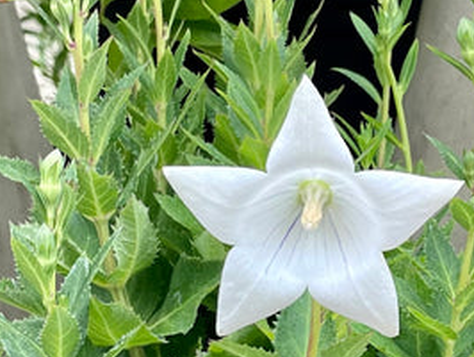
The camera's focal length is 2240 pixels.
As the crow flies, the white star-shaped flower seen at (x=307, y=224) to the flower petal seen at (x=221, y=197) is 23 mm.
Along the camera's viewing axis, the white star-shaped flower is 563 mm out.
The estimated depth of point (x=293, y=213) from the camera is 577 mm.
The flower petal seen at (x=221, y=197) has a depth from the camera of 565 mm.
